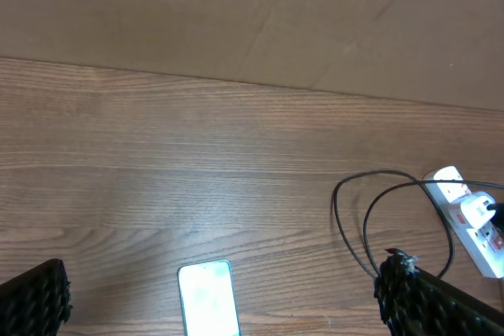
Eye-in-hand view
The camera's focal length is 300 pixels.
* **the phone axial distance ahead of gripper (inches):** 9
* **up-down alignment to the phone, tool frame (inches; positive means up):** -12
